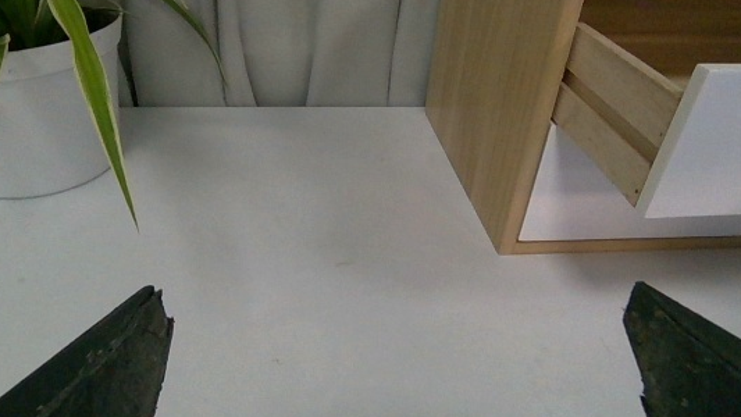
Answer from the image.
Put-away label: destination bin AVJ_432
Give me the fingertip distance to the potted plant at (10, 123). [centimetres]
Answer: Approx. 42.2 cm.
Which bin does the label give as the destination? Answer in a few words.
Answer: Bin AVJ_432
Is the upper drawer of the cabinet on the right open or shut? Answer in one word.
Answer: Open
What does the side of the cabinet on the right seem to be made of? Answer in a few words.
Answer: Light brown wood
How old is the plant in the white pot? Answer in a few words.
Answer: Can't tell from the photo
